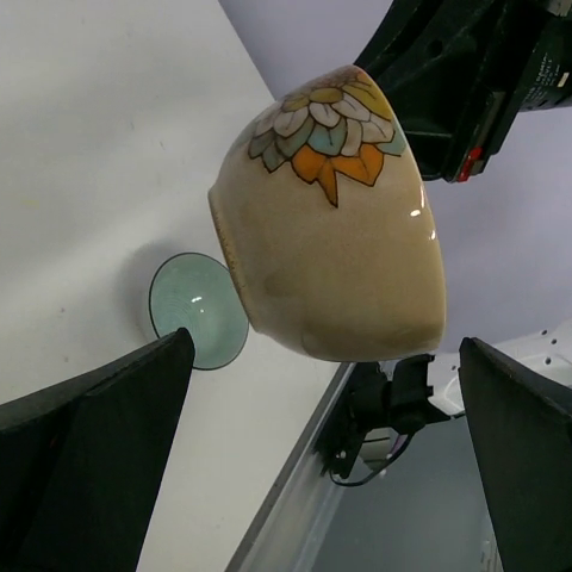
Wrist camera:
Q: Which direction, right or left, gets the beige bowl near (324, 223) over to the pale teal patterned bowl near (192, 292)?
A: Left
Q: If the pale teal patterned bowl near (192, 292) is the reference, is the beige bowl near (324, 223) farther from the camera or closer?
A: Closer
